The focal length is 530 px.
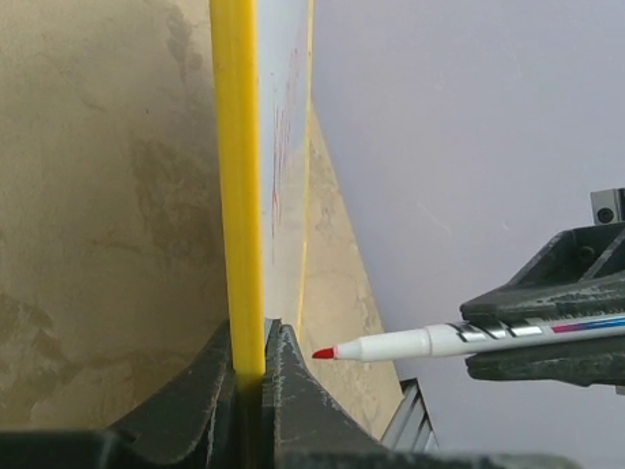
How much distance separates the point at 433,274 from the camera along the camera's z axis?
67.8 cm

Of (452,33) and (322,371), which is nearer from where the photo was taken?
(322,371)

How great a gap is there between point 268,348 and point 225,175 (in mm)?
49

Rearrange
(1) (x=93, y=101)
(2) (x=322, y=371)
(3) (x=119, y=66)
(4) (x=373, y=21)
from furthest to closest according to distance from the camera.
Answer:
(4) (x=373, y=21) → (2) (x=322, y=371) → (3) (x=119, y=66) → (1) (x=93, y=101)

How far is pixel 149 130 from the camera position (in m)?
0.328

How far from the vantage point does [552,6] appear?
606 mm

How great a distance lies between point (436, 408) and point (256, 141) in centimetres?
68.4

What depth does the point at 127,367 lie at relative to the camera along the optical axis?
0.820ft

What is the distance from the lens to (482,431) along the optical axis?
2.242 ft

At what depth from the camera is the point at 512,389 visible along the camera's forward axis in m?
0.664

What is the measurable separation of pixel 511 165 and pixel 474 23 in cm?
17.1

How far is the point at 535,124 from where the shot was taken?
62.2cm

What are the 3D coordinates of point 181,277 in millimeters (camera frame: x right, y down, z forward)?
(-78, 26, 312)

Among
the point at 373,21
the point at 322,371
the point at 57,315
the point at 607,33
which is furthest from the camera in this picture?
the point at 373,21

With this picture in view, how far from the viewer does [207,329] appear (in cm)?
32.0

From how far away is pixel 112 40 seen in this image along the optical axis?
320mm

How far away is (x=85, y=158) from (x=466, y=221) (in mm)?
496

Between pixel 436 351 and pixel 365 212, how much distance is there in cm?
54.5

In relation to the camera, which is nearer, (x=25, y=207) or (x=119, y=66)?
(x=25, y=207)

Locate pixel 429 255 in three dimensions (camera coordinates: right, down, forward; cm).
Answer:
(14.7, 2.7, 67.8)

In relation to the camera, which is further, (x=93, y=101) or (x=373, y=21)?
(x=373, y=21)

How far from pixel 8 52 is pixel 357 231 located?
1.674ft

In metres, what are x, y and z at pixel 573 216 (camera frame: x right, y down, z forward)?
(0.297, -0.021, 0.618)
